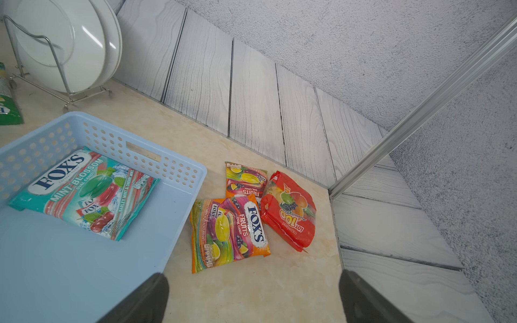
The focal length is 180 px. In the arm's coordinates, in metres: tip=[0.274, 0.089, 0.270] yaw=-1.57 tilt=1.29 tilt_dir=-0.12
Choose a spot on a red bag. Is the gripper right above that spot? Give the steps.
Red bag: pixel (291, 212)
Spot straight below the gripper: below the picture
Offset right in the picture ≈ 0.177 m
Offset up in the picture ≈ 0.210 m
Picture right, in the arm's axes = (cos(yaw), sin(yaw)) = (cos(-1.57), sin(-1.57)) = (0.001, -1.000)
Picture up, in the arm's axes = (-sin(yaw), cos(yaw)) = (1.000, 0.001)
Move = offset right · picture right + offset up · picture up = 0.177 · (0.001, -1.000) + 0.210 · (1.000, 0.001) = (0.210, -0.177) m
Target = tip + move = (0.274, 0.089) + (0.210, -0.177) = (0.484, -0.088) m
Distance to move = √(0.210² + (-0.177)²) = 0.275 m
Lined up (within 0.02 m)? 0.275 ≥ 0.02, so no
